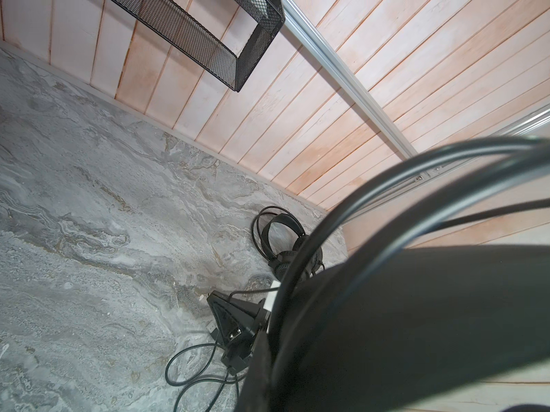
Distance of pixel (6, 275) from the lens, in centimetres?
Estimated at 32cm.
Is pixel (494, 75) more distant from the camera than 110cm?
No.
From this vantage point, how far off is pixel (205, 140), in centimetres?
Maybe 68cm.
Pixel (179, 116) and pixel (250, 370): which is further from the camera?
That would be pixel (179, 116).
Depth reading at pixel (241, 201), in centimetres?
Somewhere near 67cm.
